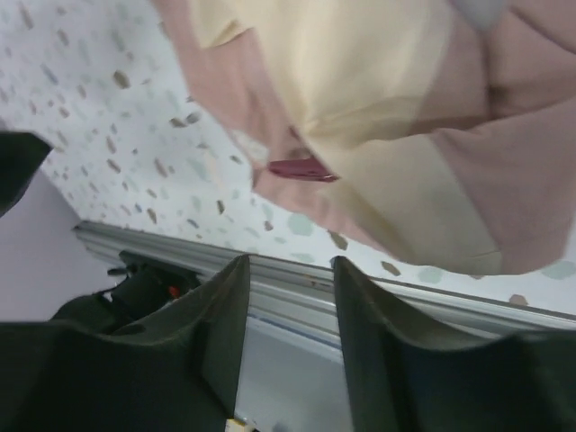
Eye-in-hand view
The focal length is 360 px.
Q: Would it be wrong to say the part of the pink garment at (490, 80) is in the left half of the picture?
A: Yes.
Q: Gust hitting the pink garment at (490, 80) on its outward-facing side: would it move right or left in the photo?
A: Left.
